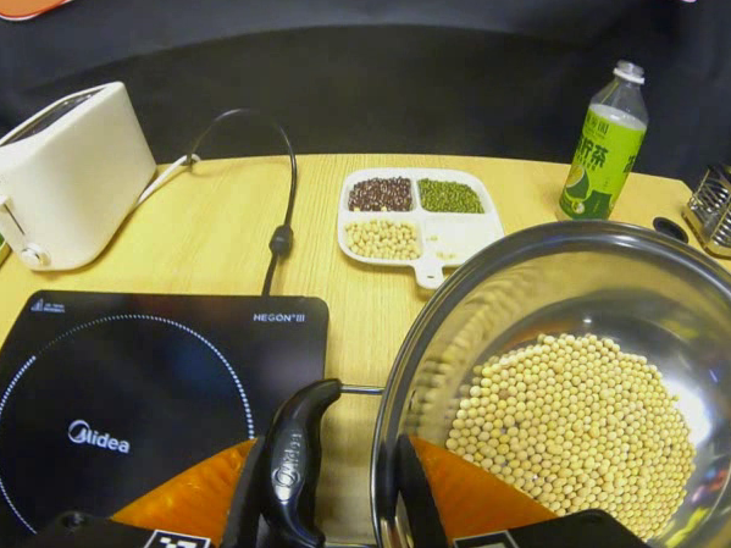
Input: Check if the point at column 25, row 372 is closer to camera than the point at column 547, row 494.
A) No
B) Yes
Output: A
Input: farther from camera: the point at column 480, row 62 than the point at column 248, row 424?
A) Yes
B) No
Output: A
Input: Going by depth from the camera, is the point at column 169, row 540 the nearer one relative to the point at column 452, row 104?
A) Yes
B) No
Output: A
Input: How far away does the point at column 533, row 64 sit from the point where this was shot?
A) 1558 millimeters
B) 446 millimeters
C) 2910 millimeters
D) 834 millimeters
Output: B
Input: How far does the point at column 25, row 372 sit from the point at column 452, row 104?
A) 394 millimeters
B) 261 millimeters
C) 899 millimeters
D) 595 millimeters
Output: D
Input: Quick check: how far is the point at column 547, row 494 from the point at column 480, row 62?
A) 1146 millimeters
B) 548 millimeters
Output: B
